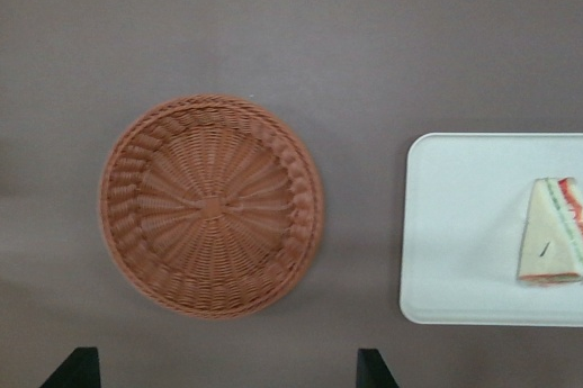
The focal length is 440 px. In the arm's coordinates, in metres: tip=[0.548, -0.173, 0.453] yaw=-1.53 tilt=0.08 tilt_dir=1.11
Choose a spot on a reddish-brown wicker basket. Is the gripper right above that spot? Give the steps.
Reddish-brown wicker basket: at (213, 206)
Spot straight below the gripper: (276, 212)
Error right in the image ≈ -0.087 m
Error up in the image ≈ 0.010 m
Image right, in the arm's axes = (cos(yaw), sin(yaw)) = (cos(-1.53), sin(-1.53)) = (0.041, -0.999)
Image up, in the arm's axes = (-sin(yaw), cos(yaw)) = (0.999, 0.041)
Move = error right × image right + error up × image up = -0.087 × (0.041, -0.999) + 0.010 × (0.999, 0.041) = (0.006, 0.087) m
Target = tip + move = (0.548, -0.173) + (0.006, 0.087) = (0.554, -0.086) m
Length of the move = √(0.006² + 0.087²) = 0.087 m
Lined up (within 0.02 m)? 0.087 ≥ 0.02, so no
